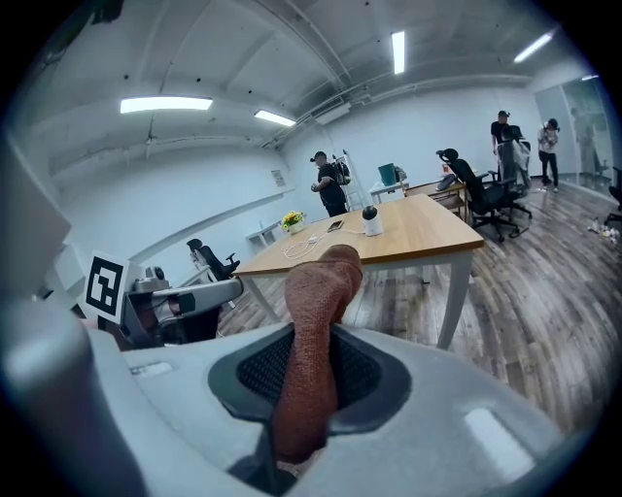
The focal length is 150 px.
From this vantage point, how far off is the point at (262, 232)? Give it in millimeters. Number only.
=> 3188
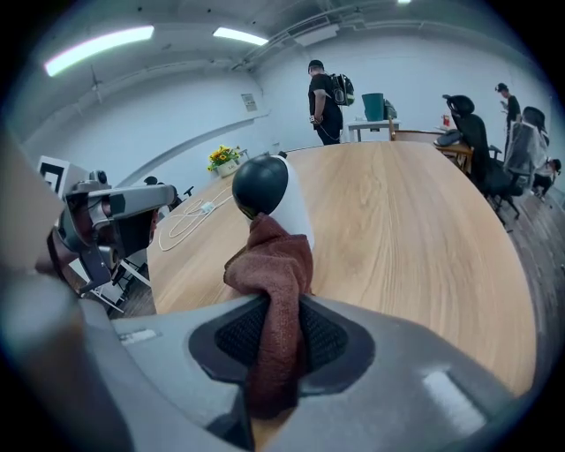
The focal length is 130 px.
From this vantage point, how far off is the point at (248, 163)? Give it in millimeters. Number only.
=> 106
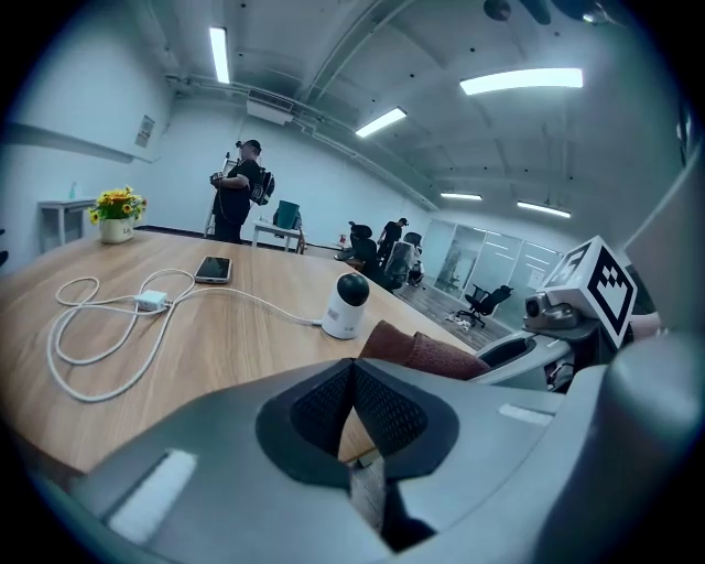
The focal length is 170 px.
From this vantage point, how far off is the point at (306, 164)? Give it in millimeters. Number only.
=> 3380
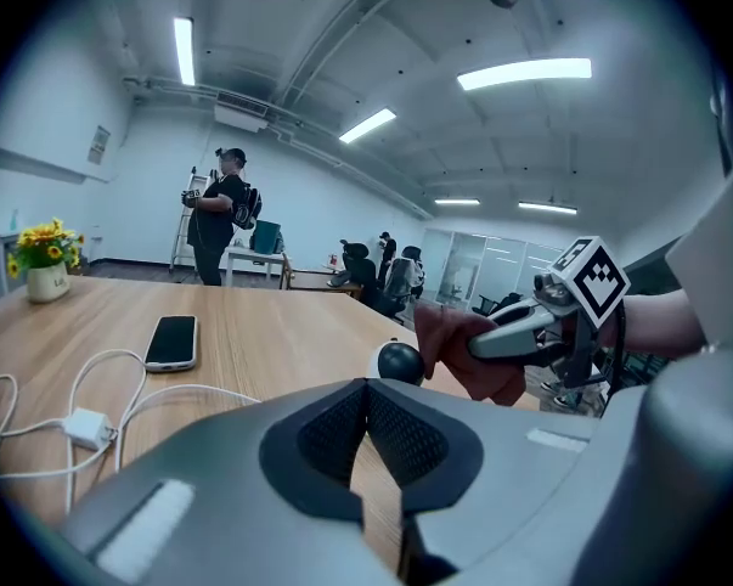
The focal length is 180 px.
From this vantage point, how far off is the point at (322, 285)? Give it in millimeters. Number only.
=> 1460
